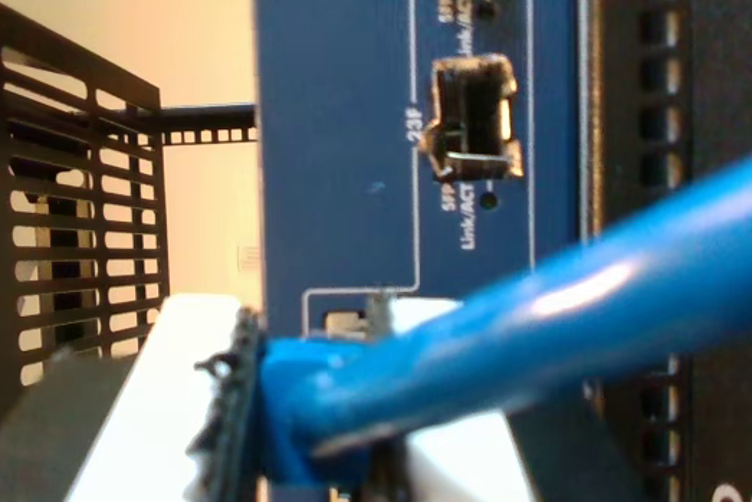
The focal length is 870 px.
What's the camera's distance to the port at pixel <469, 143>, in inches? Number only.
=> 4.6
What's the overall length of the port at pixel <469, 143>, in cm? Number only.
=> 1.6
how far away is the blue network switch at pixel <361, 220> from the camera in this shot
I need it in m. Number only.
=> 0.120
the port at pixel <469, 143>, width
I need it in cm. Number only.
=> 1.0
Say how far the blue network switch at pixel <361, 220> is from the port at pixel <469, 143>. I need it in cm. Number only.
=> 1.8
